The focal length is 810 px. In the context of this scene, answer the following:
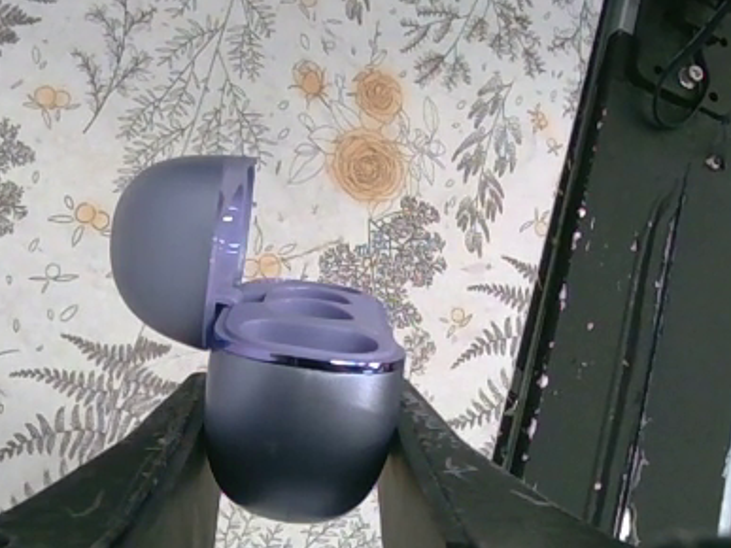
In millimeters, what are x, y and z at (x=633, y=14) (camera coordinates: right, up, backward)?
(163, 159, -512)

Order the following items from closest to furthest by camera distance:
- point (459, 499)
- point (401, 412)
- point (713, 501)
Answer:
point (459, 499) → point (401, 412) → point (713, 501)

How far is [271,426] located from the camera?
0.105 meters

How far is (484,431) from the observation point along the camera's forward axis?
0.419m

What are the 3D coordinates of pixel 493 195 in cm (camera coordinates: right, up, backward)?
(6.9, 4.3, -45.2)

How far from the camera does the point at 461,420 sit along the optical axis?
0.416 metres

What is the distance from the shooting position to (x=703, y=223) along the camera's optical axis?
0.490 meters

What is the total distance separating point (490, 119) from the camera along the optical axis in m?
0.462

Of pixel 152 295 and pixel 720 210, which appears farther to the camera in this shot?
pixel 720 210

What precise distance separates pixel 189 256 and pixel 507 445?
34.1cm

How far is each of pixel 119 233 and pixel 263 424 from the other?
33 millimetres

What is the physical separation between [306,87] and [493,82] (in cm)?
11.1

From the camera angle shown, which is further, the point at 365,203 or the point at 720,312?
the point at 720,312

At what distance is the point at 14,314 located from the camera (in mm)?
355

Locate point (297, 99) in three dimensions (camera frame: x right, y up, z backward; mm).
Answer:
(-36, 91, -426)

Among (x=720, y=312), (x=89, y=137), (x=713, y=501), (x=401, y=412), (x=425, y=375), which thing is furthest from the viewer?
(x=720, y=312)

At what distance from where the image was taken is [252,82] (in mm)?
420

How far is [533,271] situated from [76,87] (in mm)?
255

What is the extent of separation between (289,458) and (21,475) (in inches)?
11.10

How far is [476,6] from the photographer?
18.75 inches

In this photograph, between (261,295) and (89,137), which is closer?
(261,295)

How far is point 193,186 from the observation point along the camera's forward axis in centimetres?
10.9

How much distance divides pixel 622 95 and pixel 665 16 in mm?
63
